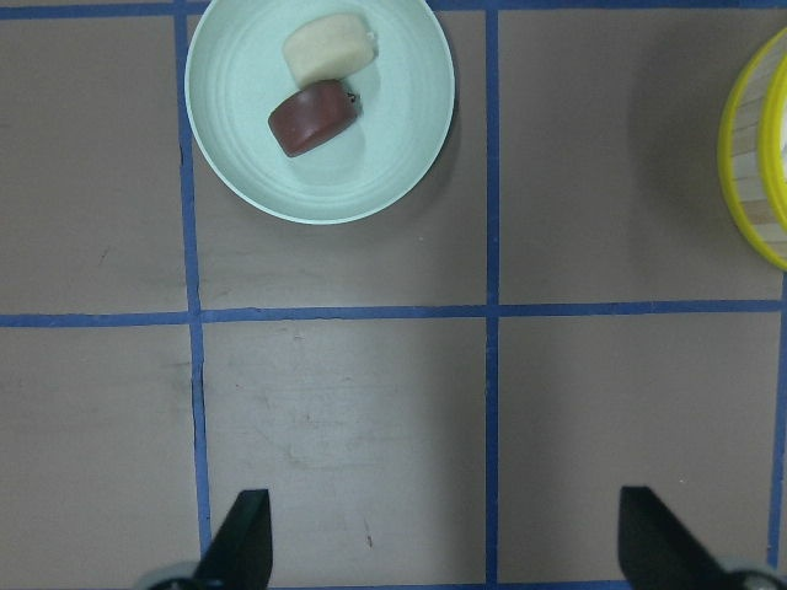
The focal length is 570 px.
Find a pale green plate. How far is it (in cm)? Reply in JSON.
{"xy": [348, 178], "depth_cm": 44.9}
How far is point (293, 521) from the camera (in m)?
0.478
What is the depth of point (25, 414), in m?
0.468
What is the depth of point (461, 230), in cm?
45.6
